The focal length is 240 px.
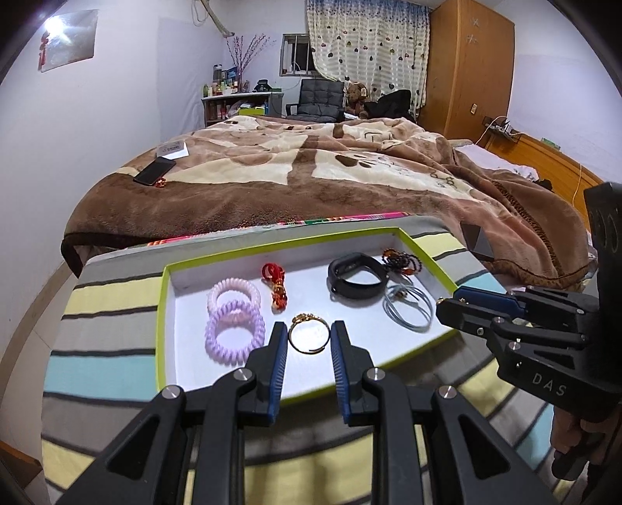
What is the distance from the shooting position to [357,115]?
1969mm

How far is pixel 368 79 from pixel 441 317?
2.61 m

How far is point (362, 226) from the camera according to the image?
338 mm

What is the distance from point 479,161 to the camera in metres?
1.05

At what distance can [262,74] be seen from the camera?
191.2 centimetres

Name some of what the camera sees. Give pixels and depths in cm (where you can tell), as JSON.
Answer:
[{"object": "striped cloth", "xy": [105, 303], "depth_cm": 20.0}, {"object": "gold ring", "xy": [309, 338]}, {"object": "green tray", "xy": [163, 322], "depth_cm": 17.0}, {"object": "purple coil ties", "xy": [234, 320]}, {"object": "grey hair ties", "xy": [408, 309]}]

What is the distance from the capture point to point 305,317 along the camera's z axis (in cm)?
13.5

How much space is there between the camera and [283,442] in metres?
0.13

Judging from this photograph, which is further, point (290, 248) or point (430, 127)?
point (430, 127)

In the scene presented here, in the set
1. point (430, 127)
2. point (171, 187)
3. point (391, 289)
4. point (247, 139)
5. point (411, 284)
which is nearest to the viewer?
point (391, 289)

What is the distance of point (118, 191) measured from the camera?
1.577 feet

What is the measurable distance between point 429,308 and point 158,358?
0.817ft

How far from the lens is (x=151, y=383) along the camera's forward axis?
0.15 meters

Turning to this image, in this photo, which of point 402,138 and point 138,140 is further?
point 138,140

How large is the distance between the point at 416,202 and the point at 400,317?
45.8 centimetres

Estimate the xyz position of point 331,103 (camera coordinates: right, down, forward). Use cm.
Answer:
(23.5, -160.4, 194.6)

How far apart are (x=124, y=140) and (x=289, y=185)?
4.738ft

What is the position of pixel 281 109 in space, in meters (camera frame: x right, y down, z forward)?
(-0.267, -1.584, 2.021)
